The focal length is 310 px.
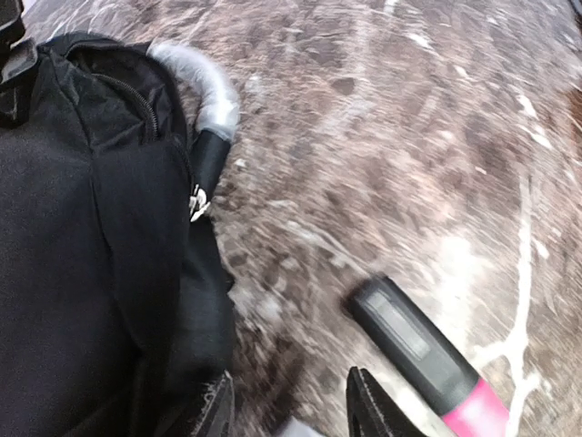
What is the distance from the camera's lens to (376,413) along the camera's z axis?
0.211 ft

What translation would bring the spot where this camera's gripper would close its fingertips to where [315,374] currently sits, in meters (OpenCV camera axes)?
(0.012, 0.017, 0.039)

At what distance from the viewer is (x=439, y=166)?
0.155 meters

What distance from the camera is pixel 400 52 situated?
0.181 metres

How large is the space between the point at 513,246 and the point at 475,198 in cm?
3.5

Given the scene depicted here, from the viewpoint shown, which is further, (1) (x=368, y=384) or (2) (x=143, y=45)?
(2) (x=143, y=45)

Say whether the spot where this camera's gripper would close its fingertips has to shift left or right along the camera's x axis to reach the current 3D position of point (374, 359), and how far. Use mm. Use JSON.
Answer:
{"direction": "right", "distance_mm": 40}

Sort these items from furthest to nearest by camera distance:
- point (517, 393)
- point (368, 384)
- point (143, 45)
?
point (143, 45) > point (517, 393) > point (368, 384)

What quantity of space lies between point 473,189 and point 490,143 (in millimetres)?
37

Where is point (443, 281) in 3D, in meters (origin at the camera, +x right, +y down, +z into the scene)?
(0.079, 0.031, 0.138)

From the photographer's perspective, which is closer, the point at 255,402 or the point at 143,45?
the point at 255,402

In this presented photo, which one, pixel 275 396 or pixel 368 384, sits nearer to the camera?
pixel 368 384

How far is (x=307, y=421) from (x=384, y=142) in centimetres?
14.8

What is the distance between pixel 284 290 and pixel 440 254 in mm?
80

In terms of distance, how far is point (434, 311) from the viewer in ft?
0.441

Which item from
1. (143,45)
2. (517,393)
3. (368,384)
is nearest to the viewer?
(368,384)

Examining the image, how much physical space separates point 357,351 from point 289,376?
0.110 ft

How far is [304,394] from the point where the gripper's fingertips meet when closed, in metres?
0.046

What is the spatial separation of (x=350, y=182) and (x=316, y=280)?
0.173 ft

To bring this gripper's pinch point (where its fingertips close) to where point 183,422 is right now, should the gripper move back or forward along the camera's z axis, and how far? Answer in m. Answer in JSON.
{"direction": "back", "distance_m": 0.031}

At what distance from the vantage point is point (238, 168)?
16.3 cm

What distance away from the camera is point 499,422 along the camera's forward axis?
0.101 meters

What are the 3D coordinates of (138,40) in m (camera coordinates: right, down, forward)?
(-0.117, -0.145, 0.206)

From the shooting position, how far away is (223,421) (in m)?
0.064

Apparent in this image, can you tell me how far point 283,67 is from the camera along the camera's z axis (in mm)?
182

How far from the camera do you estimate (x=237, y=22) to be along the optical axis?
200 millimetres

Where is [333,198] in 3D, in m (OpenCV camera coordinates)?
(0.025, -0.010, 0.155)
